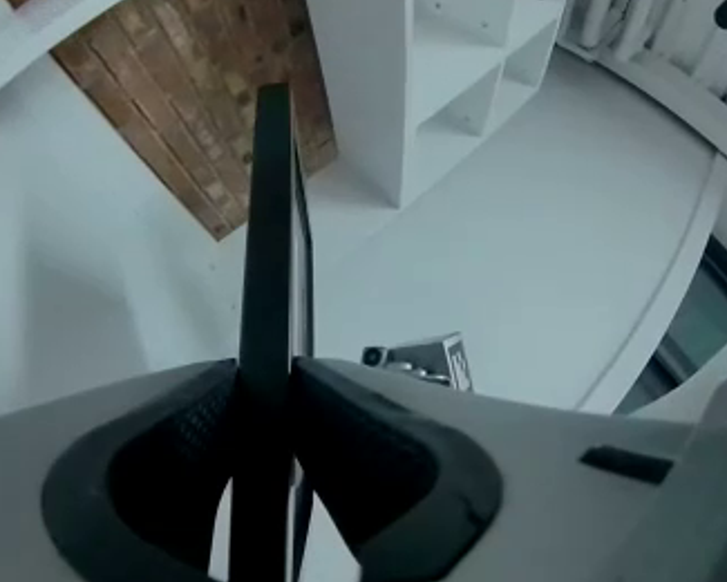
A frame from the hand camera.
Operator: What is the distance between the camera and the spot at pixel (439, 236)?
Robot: 95.5 cm
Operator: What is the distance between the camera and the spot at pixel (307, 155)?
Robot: 76.9 cm
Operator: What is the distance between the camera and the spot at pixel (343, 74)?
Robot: 53.5 cm
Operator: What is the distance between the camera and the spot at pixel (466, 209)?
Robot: 98.6 cm
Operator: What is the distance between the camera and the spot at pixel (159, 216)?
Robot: 57.6 cm
